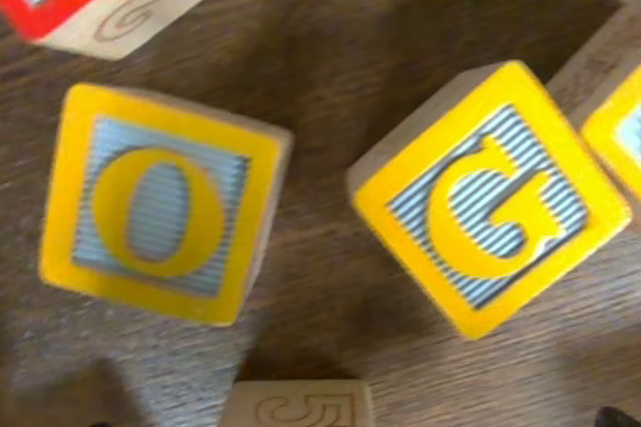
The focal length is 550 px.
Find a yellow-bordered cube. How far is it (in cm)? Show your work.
Position in the image: (167, 165)
Opposite edges: (53, 176), (267, 230)
Span in the image = √((267 - 53)² + (230 - 176)²) = 221 px
Real span ≈ 3.1 cm
Depth = focal length × real span / span in the image = 550 × 3.1 / 221 = 7.7 cm
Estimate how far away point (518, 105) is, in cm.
7.6
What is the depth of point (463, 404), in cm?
12.3
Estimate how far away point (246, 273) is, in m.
0.083
